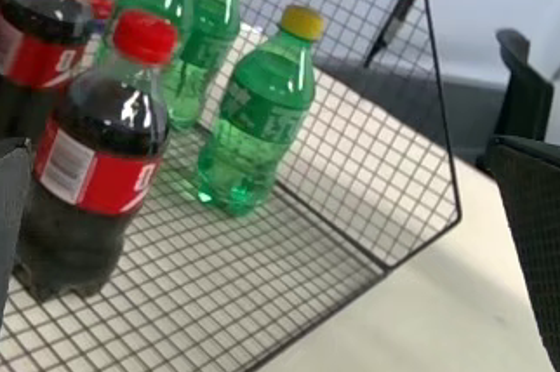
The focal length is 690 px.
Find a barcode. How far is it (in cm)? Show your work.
Location: (68, 166)
Edge pixels: (47, 159), (87, 176)
Size in the image = √((87 - 47)² + (176 - 159)²) = 43 px
Actual size ≈ 2.2 cm
Depth = focal length × actual size / size in the image = 690 × 2.2 / 43 = 35.3 cm
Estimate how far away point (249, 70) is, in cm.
45.9
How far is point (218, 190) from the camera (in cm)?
49.0
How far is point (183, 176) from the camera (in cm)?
52.1
